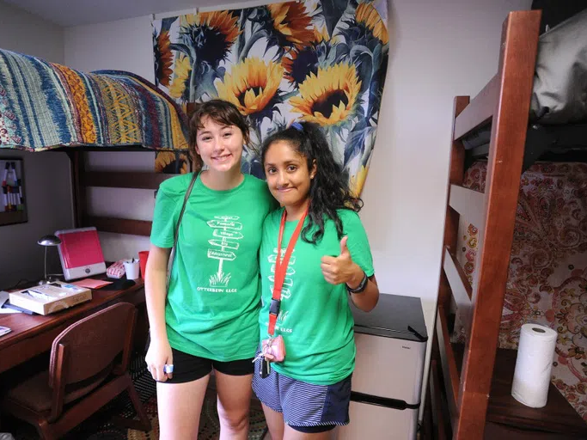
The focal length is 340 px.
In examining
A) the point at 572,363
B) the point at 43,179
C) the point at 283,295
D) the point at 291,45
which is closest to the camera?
the point at 283,295

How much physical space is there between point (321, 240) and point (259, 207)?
27cm

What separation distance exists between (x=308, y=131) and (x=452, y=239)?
105 centimetres

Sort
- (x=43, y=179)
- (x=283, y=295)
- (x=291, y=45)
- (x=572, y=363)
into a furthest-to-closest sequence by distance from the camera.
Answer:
(x=43, y=179), (x=291, y=45), (x=572, y=363), (x=283, y=295)

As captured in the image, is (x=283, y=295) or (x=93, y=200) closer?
(x=283, y=295)

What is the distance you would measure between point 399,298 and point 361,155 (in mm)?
809

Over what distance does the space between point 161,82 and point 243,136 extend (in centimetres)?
135

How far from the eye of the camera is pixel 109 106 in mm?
1556

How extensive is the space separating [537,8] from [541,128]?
1162 mm

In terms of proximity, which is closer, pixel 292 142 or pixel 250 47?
pixel 292 142

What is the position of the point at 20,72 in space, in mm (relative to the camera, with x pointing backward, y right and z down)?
(-1224, -1010, -544)

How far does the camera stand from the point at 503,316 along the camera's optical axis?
160cm

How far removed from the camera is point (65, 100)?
1351 mm

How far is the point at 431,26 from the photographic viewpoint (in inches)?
66.8

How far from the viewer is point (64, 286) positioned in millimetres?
1817

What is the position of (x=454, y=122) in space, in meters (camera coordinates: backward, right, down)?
(-1.62, 0.77, -0.47)

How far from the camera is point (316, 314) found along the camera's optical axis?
39.9 inches

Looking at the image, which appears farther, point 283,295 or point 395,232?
point 395,232

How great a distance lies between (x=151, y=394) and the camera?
2.12 m

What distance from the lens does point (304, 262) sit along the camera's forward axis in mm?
1008

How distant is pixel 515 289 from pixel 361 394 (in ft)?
2.83

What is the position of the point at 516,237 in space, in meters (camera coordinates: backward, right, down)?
(-1.54, 1.01, 0.08)

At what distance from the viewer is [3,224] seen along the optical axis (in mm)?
2055
